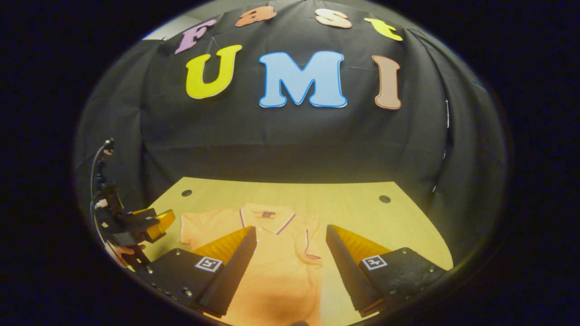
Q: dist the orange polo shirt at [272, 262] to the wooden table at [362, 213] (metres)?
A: 0.342
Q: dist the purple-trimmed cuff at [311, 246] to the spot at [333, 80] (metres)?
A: 0.656
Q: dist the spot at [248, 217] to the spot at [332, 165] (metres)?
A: 0.417
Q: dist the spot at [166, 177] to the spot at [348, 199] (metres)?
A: 1.030
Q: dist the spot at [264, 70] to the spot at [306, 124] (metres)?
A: 0.323
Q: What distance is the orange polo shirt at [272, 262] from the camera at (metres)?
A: 0.273
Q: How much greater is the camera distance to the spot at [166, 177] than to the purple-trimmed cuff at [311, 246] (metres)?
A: 0.351
